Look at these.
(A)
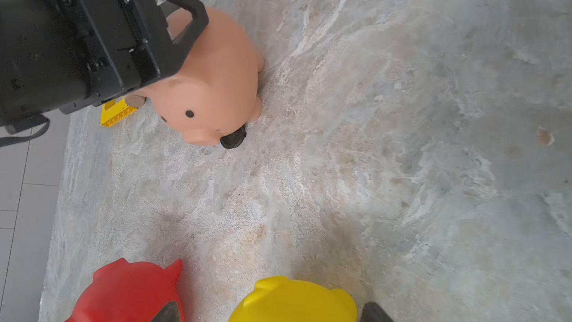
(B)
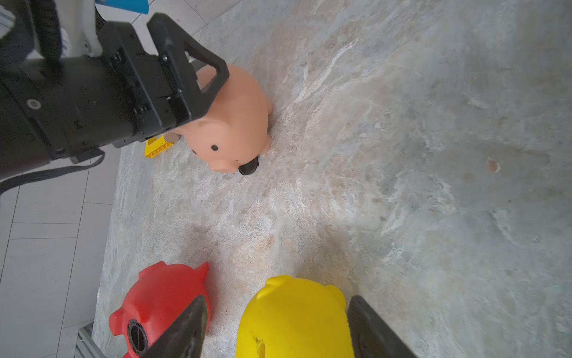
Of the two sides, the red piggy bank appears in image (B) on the left.
